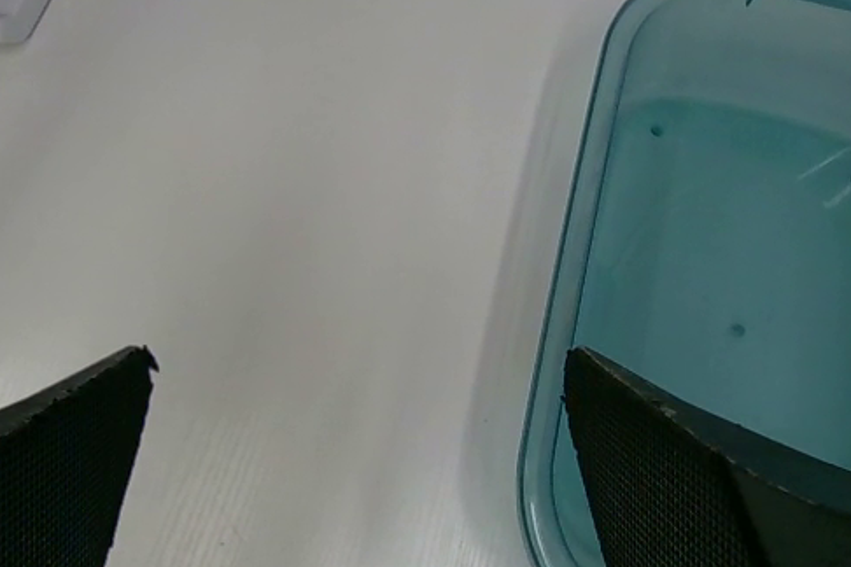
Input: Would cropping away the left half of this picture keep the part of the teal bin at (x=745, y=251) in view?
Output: yes
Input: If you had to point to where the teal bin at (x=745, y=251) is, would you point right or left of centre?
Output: right
